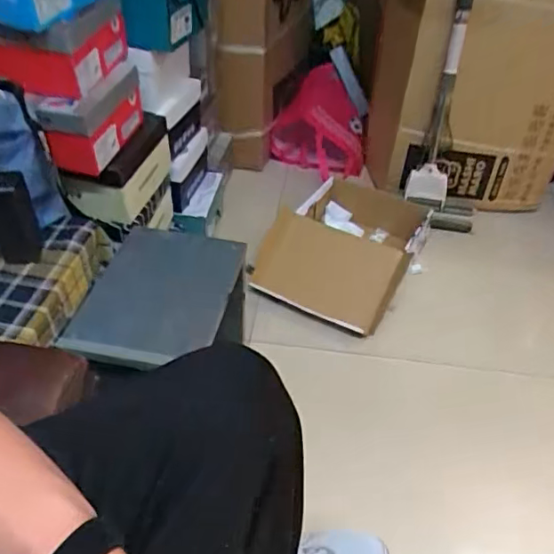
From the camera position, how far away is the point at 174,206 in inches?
52.93

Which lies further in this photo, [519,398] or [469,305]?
[469,305]

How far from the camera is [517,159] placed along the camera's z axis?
4.473 ft

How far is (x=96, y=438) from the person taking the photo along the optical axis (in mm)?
393

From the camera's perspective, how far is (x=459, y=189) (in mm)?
1438

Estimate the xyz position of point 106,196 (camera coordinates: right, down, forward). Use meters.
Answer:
(-0.314, -0.148, 1.036)

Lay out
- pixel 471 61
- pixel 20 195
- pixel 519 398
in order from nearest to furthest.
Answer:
pixel 20 195 → pixel 519 398 → pixel 471 61

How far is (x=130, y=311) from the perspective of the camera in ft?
4.023

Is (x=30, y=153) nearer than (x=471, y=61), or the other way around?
(x=30, y=153)

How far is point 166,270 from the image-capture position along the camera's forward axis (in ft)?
3.780

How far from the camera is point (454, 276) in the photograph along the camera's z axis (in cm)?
143.5

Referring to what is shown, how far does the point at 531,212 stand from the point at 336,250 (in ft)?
1.795

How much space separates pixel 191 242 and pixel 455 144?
703mm

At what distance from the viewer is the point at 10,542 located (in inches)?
11.59

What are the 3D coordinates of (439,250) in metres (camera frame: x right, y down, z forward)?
(0.422, -0.068, 1.449)

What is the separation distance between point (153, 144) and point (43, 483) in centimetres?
92.4

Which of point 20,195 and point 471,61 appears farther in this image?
point 471,61

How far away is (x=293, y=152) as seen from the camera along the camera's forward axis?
1.664 m

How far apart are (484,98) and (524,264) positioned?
0.416 meters

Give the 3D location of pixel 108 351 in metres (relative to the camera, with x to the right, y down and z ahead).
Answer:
(-0.245, 0.109, 0.805)

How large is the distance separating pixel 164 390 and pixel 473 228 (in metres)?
1.224

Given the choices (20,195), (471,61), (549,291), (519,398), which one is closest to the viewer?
(20,195)

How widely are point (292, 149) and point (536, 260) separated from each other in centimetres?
73.8
